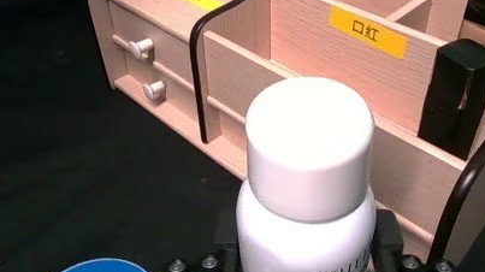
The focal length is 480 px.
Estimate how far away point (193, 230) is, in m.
0.268
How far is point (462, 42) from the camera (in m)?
0.201
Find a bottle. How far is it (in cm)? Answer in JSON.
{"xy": [305, 201], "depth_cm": 11.8}
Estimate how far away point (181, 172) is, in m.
0.304
